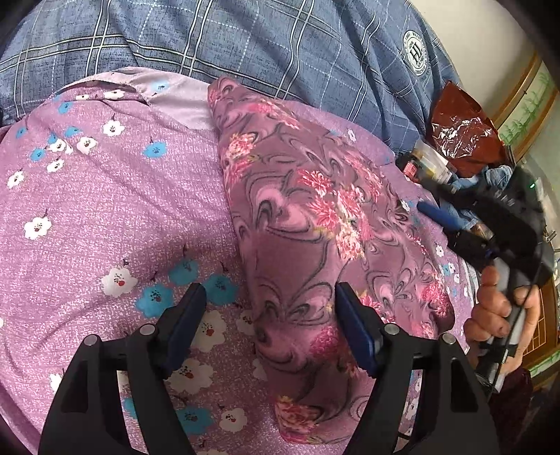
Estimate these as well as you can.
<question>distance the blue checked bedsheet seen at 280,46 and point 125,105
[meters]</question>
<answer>0.219 meters</answer>
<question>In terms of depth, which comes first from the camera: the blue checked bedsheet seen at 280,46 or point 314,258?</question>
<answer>point 314,258</answer>
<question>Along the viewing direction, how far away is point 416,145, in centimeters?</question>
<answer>45.8 centimeters</answer>
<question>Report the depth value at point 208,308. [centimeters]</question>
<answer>11.7 centimeters</answer>
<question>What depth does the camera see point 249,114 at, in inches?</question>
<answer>6.2 inches</answer>
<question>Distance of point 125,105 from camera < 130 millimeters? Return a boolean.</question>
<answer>false</answer>
